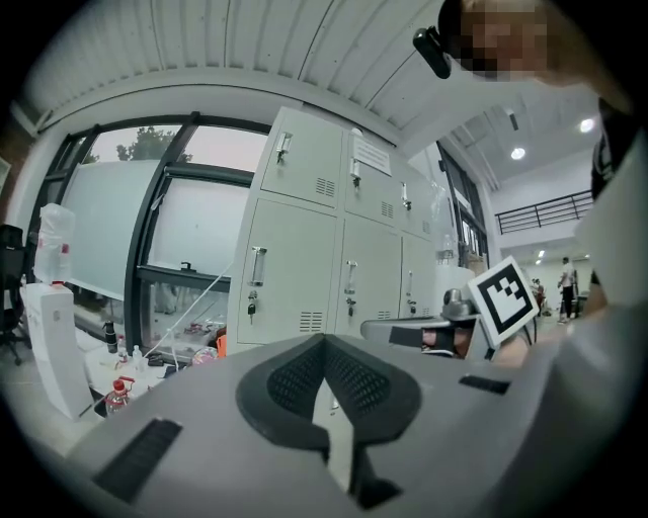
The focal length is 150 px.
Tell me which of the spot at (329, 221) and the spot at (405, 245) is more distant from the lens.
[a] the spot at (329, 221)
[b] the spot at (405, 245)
[b]
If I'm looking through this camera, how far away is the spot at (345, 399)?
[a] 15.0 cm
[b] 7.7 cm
[b]
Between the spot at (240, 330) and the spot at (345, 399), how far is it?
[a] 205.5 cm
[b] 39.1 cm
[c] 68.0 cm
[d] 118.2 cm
[b]
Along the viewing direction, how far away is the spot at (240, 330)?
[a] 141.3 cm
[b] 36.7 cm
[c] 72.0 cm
[b]
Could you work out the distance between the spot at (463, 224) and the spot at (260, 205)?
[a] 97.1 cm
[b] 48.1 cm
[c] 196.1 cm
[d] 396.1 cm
[d]
